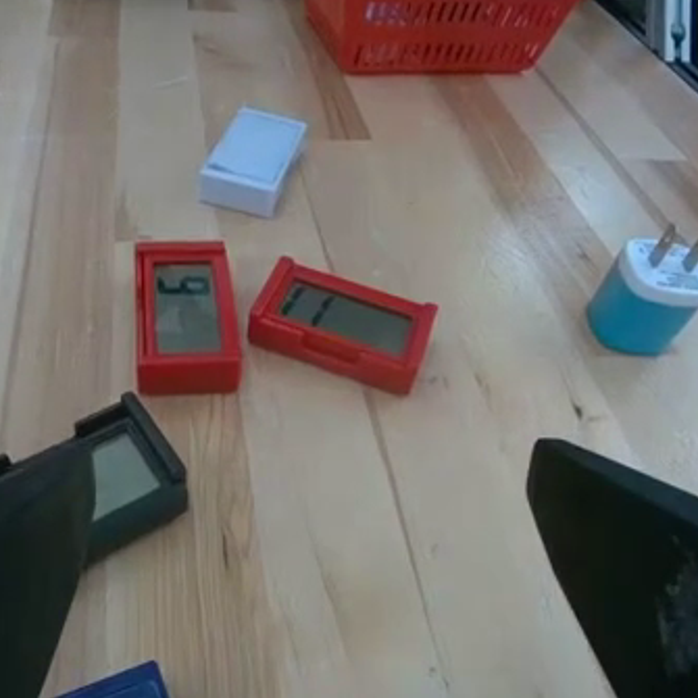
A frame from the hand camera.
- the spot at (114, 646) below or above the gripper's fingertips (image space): below
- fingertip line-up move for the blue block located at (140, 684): 1.5in to the left; 2.9in down
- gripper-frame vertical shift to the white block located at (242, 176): 1.0in up
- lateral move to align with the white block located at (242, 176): 0.7in to the left
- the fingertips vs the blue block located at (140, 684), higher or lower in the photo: higher
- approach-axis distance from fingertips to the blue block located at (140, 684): 1.1in
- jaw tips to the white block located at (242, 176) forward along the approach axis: 8.1in
